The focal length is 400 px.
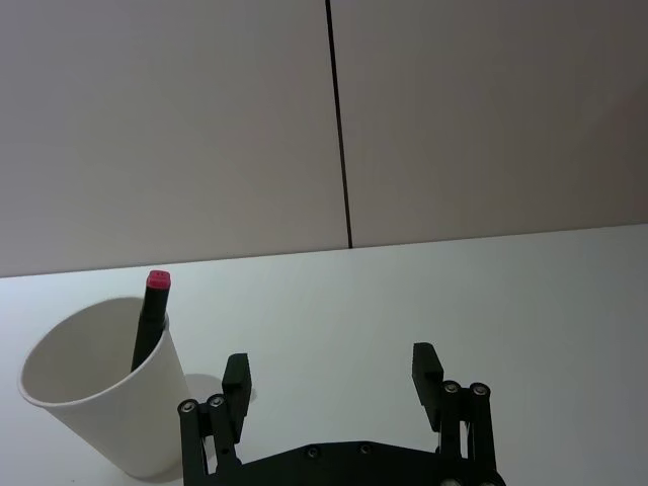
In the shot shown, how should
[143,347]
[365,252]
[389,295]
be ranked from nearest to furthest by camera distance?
1. [143,347]
2. [389,295]
3. [365,252]

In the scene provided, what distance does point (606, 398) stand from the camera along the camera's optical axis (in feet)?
1.07

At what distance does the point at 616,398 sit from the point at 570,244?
196 millimetres

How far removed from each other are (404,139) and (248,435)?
0.33m

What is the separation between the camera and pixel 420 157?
0.44 metres

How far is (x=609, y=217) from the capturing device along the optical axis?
47.8 centimetres

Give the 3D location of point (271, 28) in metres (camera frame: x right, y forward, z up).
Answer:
(-0.046, 0.363, 0.197)

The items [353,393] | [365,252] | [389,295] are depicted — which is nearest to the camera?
[353,393]

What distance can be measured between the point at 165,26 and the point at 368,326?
1.135ft

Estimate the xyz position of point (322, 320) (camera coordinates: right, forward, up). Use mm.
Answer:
(0, 421, -81)

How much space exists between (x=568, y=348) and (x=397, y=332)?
15.6 centimetres

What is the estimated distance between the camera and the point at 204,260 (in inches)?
20.91

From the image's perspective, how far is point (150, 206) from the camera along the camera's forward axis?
1.582 ft

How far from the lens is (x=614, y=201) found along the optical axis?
46.5cm

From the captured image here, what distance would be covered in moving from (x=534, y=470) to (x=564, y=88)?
1.129 ft

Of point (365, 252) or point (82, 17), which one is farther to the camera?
point (365, 252)

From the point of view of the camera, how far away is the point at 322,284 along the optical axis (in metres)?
0.47

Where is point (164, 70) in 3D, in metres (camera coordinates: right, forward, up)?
(-0.154, 0.387, 0.169)

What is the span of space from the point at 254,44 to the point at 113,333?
0.923ft

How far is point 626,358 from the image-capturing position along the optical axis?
1.147 ft

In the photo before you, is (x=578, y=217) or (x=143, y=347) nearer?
(x=143, y=347)

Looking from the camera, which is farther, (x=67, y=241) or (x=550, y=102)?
(x=67, y=241)

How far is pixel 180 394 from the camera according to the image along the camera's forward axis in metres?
0.28
